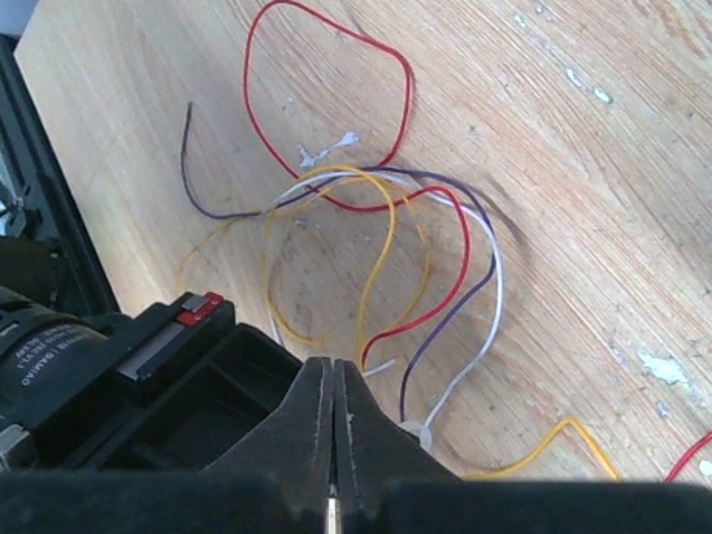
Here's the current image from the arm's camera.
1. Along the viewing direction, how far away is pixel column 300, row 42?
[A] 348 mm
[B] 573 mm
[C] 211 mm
[A]
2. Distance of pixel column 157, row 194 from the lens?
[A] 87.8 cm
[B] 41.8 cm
[B]
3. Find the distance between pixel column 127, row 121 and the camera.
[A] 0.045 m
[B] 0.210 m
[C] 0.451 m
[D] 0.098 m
[C]
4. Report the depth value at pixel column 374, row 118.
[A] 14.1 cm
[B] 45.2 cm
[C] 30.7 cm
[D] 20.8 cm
[C]
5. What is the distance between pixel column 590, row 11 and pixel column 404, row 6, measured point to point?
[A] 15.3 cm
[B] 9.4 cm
[B]
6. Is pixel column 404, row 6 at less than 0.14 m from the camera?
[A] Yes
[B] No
[B]
